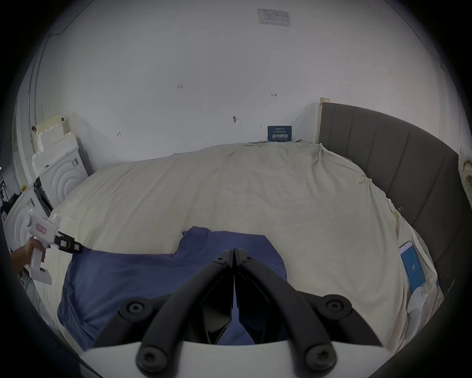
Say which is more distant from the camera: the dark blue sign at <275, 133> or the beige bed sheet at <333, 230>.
the dark blue sign
